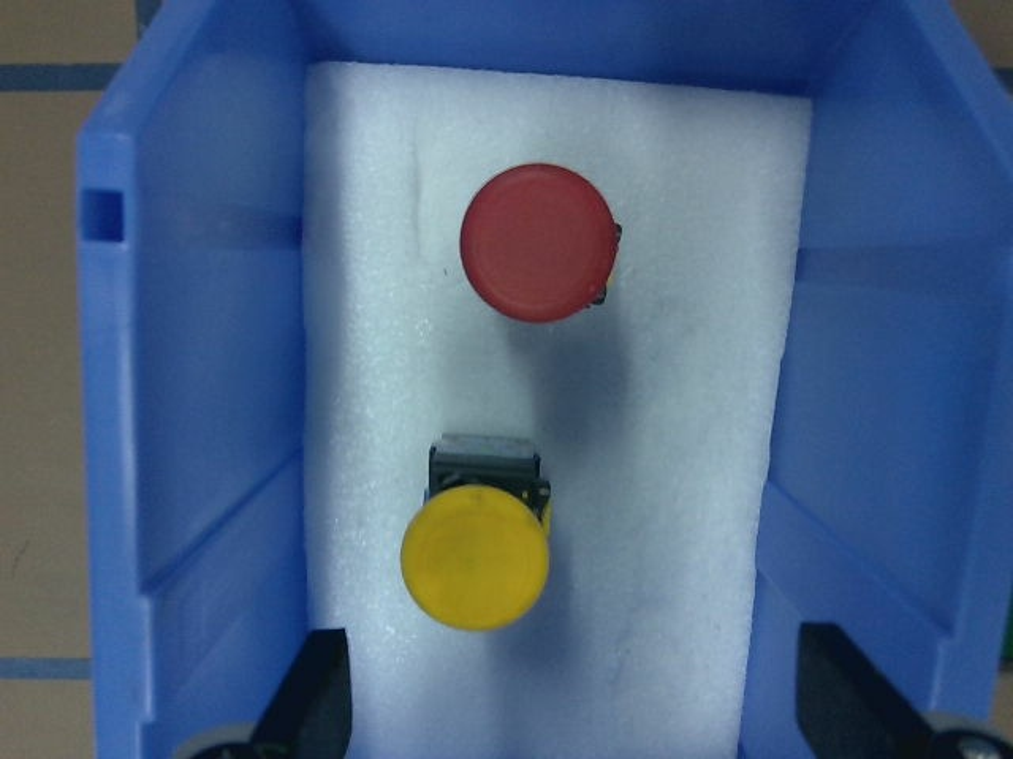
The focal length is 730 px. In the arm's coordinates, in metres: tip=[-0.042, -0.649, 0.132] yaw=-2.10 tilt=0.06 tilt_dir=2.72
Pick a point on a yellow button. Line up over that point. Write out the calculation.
Yellow button: pixel (477, 557)
Spot straight below the gripper: (556, 573)
Gap right in the picture ≈ -0.021 m
Gap up in the picture ≈ 0.005 m
Picture right, in the arm's axes = (cos(yaw), sin(yaw)) = (cos(-2.10), sin(-2.10)) = (-0.505, -0.863)
Picture up, in the arm's axes = (-sin(yaw), cos(yaw)) = (0.863, -0.505)
Move = gap right · picture right + gap up · picture up = -0.021 · (-0.505, -0.863) + 0.005 · (0.863, -0.505) = (0.015, 0.016) m
New position = tip + move = (-0.042, -0.649) + (0.015, 0.016) = (-0.027, -0.633) m
Distance to move = √(0.015² + 0.016²) = 0.022 m
Lined up before moving (within 0.02 m)? 0.022 ≥ 0.02, so no
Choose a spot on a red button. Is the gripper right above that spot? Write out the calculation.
Red button: pixel (537, 241)
Spot straight below the gripper: (556, 573)
Gap right in the picture ≈ -0.005 m
Gap up in the picture ≈ 0.088 m
Picture right, in the arm's axes = (cos(yaw), sin(yaw)) = (cos(-2.10), sin(-2.10)) = (-0.505, -0.863)
Picture up, in the arm's axes = (-sin(yaw), cos(yaw)) = (0.863, -0.505)
Move = gap right · picture right + gap up · picture up = -0.005 · (-0.505, -0.863) + 0.088 · (0.863, -0.505) = (0.078, -0.040) m
New position = tip + move = (-0.042, -0.649) + (0.078, -0.040) = (0.036, -0.689) m
Distance to move = √(0.078² + (-0.040)²) = 0.088 m
Lined up (within 0.02 m)? 0.088 ≥ 0.02, so no
